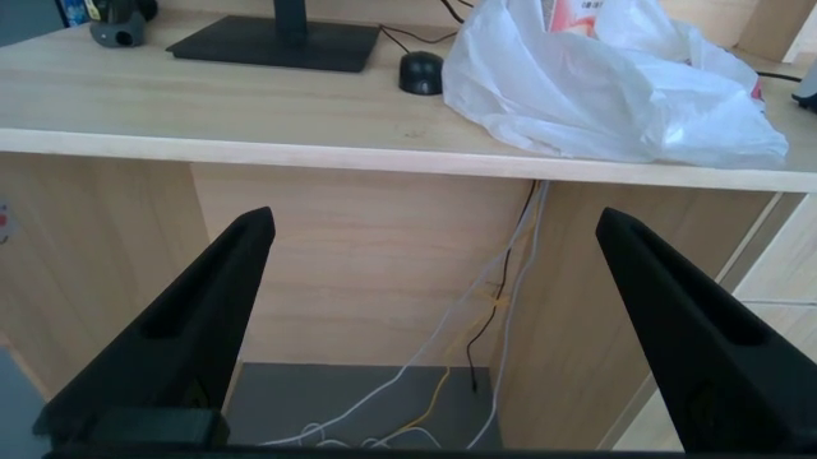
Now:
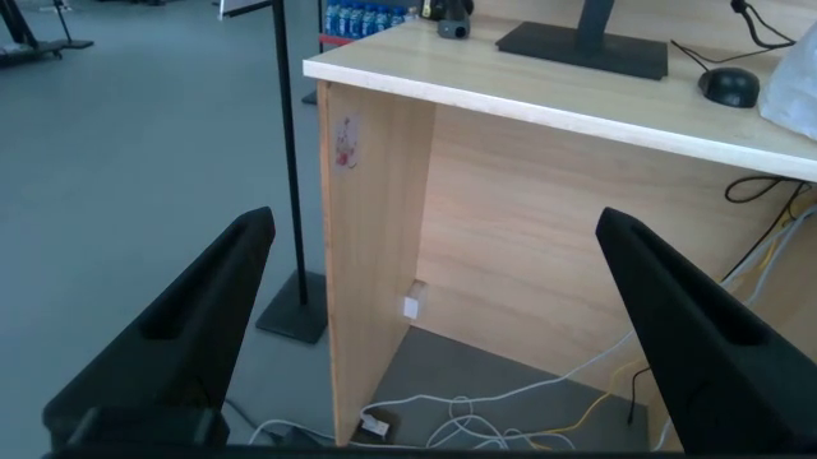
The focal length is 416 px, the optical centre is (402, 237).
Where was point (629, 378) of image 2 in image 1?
[464, 347]
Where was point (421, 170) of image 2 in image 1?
[182, 199]
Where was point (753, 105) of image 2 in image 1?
[441, 91]
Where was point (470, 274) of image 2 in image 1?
[284, 294]
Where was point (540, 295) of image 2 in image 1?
[361, 296]
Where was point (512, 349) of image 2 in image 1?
[354, 355]
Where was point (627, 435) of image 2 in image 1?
[476, 403]
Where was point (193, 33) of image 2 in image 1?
out of view
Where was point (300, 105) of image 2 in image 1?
hidden
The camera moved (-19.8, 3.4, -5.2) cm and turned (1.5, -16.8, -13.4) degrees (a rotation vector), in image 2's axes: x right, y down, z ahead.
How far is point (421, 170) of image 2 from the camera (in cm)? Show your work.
In image 1: (182, 199)
Lens distortion: small
With the camera's turn undone = (182, 199) rotated by (-1.5, 16.8, 13.4) degrees = (332, 181)
Parallax in x = 332 - 421 = -89 px
Pixels from centre = 332 - 402 = -70 px
Depth = (focal length · move right - pixels from centre · move ahead) / parallax = (416 · (-19.8) - (-70) · (-5.2)) / (-89) = (-8236.8 - 364) / (-89) = -8600.8 / (-89) = 96.6 cm
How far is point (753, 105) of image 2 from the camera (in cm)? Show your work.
In image 1: (441, 91)
Lens distortion: too large to triangulate
Depth by eye ≈ 45.9 cm
